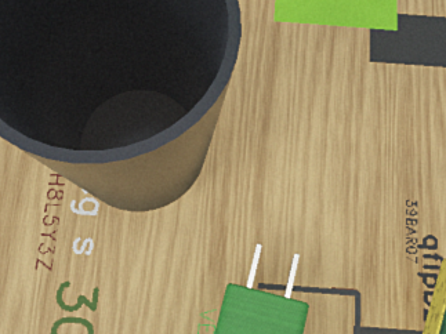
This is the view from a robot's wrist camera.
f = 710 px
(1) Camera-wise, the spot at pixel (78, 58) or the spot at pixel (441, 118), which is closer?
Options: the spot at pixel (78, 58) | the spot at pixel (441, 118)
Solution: the spot at pixel (78, 58)
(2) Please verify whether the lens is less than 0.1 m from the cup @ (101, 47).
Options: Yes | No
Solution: No
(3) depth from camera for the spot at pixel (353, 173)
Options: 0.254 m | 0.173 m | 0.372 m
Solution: 0.254 m
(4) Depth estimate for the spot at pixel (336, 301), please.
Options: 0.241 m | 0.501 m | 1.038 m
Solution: 0.241 m
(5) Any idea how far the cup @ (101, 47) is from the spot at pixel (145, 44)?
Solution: 0.014 m
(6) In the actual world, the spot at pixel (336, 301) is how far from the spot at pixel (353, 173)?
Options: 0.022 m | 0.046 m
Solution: 0.046 m
